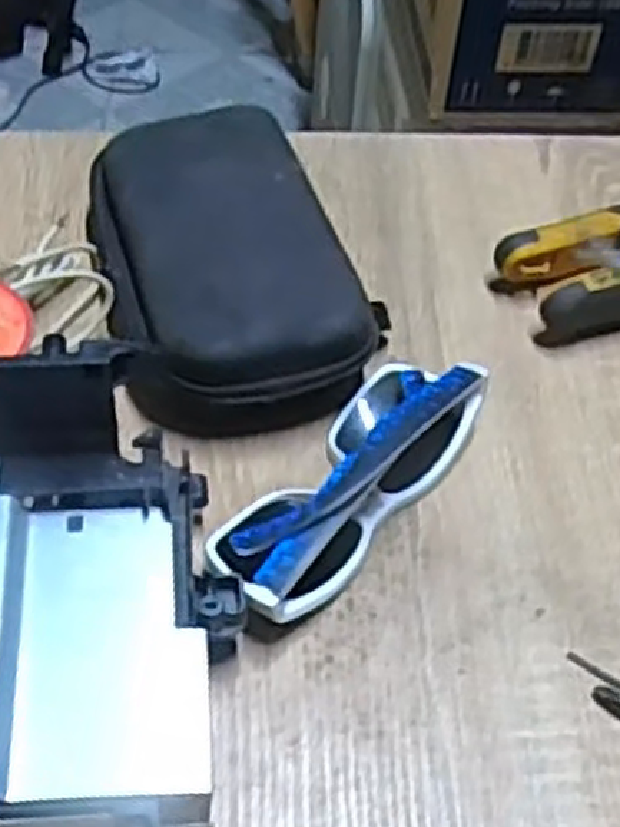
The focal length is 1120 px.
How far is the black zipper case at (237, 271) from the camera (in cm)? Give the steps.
Opposite edges: (191, 113), (283, 429)
True span ≈ 14.9 cm
Span in pixels = √((283 - 191)² + (429 - 113)²) = 329 px
Depth = focal length × true span / span in pixels = 1120 × 14.9 / 329 = 50.7 cm
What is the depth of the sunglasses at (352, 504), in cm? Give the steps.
Opposite edges: (487, 374), (246, 617)
True span ≈ 13.2 cm
Span in pixels = √((487 - 246)² + (617 - 374)²) = 342 px
Depth = focal length × true span / span in pixels = 1120 × 13.2 / 342 = 43.2 cm
